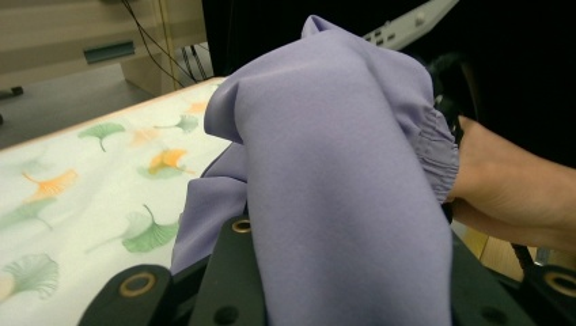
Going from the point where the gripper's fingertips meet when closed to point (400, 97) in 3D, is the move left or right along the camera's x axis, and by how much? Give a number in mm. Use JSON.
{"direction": "right", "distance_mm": 27}

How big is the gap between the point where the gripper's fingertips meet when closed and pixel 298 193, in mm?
46

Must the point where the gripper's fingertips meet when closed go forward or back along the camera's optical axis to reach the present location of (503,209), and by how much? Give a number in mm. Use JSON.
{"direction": "forward", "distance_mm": 66}

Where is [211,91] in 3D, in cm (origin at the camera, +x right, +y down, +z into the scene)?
(-13.7, -12.7, 52.2)

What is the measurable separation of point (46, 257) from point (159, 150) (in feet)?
0.547

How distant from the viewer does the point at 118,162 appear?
358mm

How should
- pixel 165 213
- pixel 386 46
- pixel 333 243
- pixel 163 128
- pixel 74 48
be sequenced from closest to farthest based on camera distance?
pixel 333 243, pixel 386 46, pixel 165 213, pixel 163 128, pixel 74 48

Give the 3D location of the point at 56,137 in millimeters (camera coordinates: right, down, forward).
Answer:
(-307, -34, 385)

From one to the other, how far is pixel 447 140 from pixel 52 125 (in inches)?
72.16

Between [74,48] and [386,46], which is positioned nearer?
[386,46]

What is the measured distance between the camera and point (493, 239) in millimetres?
301

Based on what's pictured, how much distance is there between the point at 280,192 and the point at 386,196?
2.4cm

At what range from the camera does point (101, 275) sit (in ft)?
0.805

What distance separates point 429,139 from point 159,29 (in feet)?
5.265

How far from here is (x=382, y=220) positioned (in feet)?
0.202

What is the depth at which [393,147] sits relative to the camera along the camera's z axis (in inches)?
2.69

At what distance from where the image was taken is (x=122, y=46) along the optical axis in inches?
52.59

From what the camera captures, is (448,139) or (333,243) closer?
(333,243)

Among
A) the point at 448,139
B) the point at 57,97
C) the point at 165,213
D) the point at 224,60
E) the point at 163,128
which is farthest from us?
the point at 57,97

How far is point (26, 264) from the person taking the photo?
0.249 metres

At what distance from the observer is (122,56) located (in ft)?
4.451

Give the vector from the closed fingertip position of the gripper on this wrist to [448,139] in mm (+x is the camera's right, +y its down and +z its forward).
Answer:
(54, -17, 3)

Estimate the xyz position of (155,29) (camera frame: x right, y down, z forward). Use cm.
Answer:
(-63.9, -64.4, 140.4)

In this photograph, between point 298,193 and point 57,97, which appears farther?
point 57,97

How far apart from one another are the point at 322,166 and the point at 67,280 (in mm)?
274

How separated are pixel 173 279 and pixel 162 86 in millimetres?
1756

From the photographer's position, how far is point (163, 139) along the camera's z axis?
1.318ft
